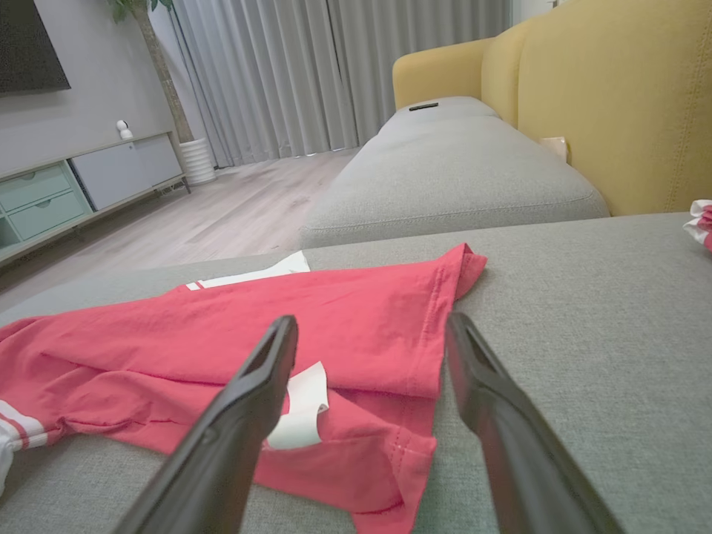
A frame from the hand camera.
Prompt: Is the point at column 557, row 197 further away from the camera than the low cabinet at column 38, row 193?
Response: no

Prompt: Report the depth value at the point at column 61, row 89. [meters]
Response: Its depth is about 2.396 meters.

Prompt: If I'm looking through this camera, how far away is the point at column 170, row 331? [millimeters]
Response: 282 millimeters or so.

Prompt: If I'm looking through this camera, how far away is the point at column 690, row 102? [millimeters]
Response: It's 450 millimeters away.

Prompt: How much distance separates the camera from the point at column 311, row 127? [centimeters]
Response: The depth is 384.2 centimeters.

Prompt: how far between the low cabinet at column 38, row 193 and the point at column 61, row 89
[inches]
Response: I'd say 35.2 inches.

